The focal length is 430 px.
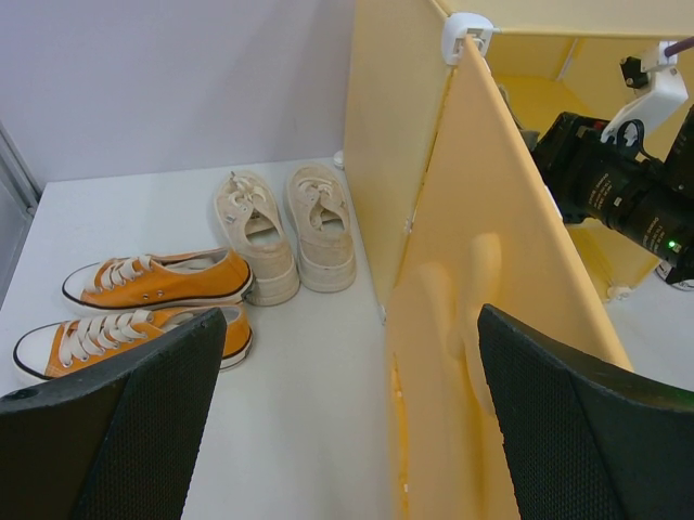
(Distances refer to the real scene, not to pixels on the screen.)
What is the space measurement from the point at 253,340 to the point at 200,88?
1.305ft

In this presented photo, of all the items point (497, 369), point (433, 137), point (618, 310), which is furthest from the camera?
point (618, 310)

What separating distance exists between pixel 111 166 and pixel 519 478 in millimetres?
767

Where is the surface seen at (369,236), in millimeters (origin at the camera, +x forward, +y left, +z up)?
(589, -23, 35)

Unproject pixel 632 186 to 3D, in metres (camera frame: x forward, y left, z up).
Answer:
(0.338, -0.225, 0.060)

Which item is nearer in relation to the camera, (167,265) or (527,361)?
(527,361)

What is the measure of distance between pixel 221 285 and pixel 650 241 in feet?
1.346

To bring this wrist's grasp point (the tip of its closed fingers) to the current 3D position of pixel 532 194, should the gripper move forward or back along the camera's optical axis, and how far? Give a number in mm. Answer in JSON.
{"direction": "forward", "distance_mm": 40}

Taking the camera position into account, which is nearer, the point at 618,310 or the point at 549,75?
the point at 618,310

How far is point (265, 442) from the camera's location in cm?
44.1

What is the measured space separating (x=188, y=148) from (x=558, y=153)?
577 millimetres

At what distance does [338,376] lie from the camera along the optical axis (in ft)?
1.632

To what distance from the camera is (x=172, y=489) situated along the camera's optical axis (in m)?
0.106

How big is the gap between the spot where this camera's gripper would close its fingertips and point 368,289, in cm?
43.9

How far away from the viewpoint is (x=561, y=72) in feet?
2.151

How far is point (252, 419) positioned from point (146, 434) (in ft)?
1.283

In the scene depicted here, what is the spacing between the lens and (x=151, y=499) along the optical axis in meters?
0.095

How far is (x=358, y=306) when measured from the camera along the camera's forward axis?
569mm

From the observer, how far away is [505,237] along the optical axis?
0.212 metres

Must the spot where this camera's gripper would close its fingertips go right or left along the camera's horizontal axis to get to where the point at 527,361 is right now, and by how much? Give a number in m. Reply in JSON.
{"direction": "right", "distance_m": 0.045}

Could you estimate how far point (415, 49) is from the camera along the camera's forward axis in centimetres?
35.3

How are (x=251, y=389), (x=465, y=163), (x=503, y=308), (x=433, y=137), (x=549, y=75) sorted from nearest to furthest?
(x=503, y=308) < (x=465, y=163) < (x=433, y=137) < (x=251, y=389) < (x=549, y=75)

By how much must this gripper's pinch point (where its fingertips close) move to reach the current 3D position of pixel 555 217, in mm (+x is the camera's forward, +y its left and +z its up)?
(29, -87, 37)

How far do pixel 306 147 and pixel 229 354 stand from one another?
0.428 meters

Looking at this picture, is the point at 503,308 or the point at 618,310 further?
the point at 618,310

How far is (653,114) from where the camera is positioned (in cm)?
34.7

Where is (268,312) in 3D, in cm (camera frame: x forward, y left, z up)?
(55.1, 10.9, -6.6)
